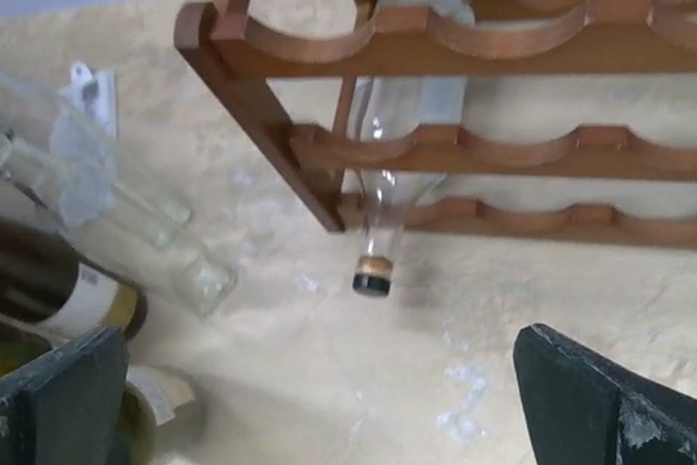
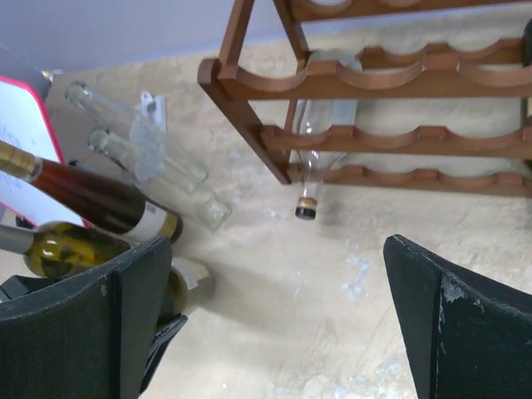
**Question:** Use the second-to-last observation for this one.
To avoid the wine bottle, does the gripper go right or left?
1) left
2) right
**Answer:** 2)

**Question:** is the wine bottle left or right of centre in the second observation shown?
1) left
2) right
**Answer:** 1)

